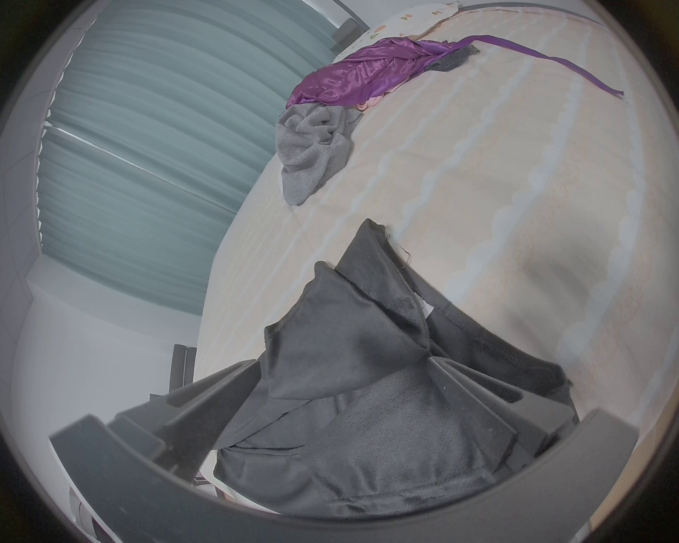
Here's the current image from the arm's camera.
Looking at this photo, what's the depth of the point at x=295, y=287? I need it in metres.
About 0.246 metres.
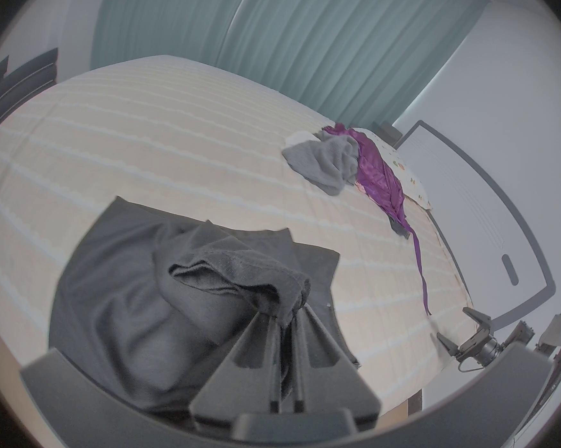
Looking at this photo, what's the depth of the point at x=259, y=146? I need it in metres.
About 0.366 metres.
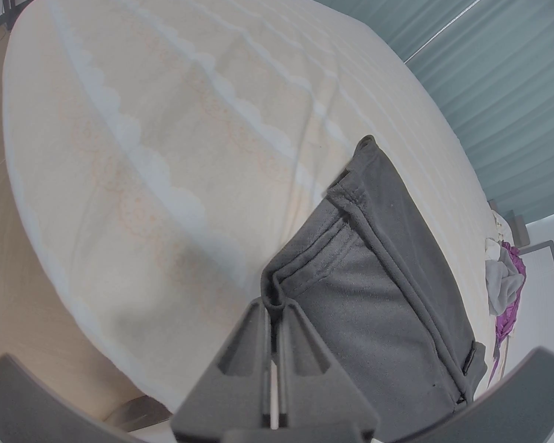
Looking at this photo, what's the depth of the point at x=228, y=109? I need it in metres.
About 0.117 metres.
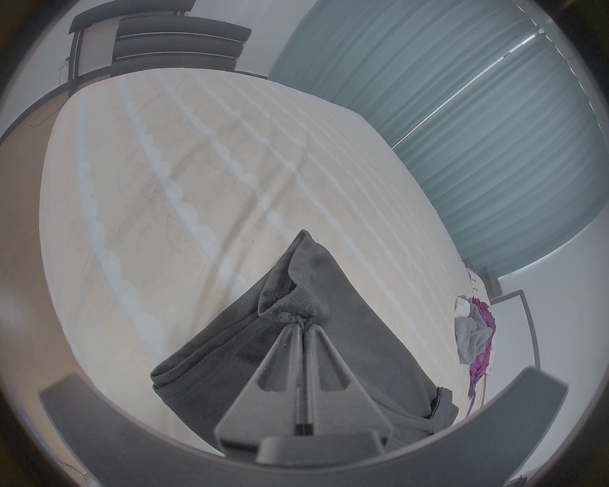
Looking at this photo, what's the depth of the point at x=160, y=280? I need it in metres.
About 0.098 metres.
